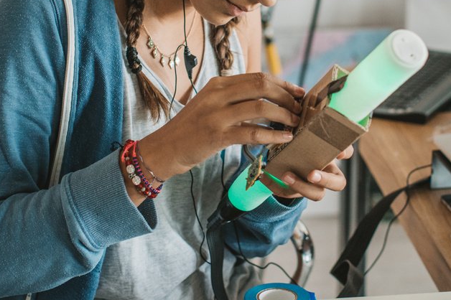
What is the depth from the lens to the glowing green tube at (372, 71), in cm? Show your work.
Edges: (339, 113), (419, 36)
Physical size parallel to the image plane ≈ 10.6 cm
Apparent size = √((419 - 339)² + (113 - 36)²) = 111 px
Focal length ≈ 870 px
Distance from the camera = focal length × physical size / apparent size = 870 × 10.6 / 111 = 83.1 cm
